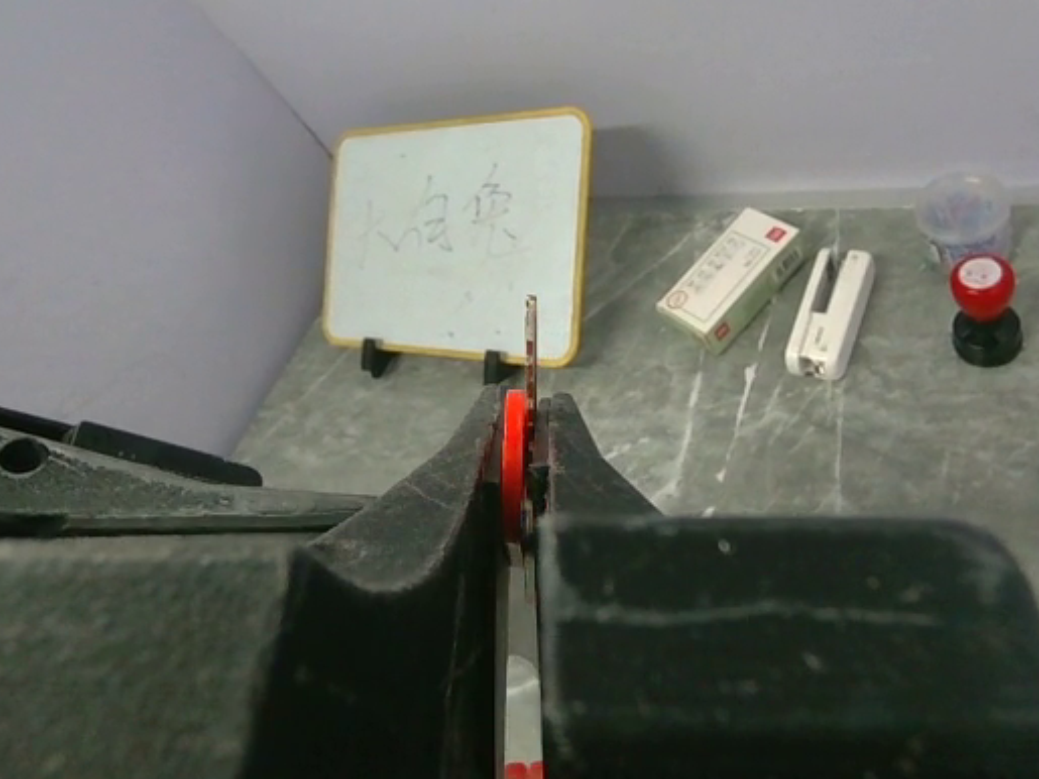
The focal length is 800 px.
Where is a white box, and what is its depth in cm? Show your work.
Location: (731, 277)
Edge pixels: (686, 331), (786, 223)
Apparent span = √((786 − 686)² + (331 − 223)²) = 147 px
Actual span ≈ 11.5 cm
Depth = focal length × actual span ÷ apparent span = 800 × 11.5 ÷ 147 = 62.6 cm
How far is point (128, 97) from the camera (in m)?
0.719
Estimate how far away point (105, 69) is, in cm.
70.2
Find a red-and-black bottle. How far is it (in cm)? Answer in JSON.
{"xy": [985, 309], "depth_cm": 47.7}
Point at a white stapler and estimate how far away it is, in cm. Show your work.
Location: (832, 313)
Edge pixels: (801, 304), (861, 322)
Apparent span = √((861 − 801)² + (322 − 304)²) = 63 px
Actual span ≈ 4.3 cm
Depth = focal length × actual span ÷ apparent span = 800 × 4.3 ÷ 63 = 54.6 cm
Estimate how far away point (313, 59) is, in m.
0.788
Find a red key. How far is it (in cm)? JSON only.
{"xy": [513, 451], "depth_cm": 10.7}
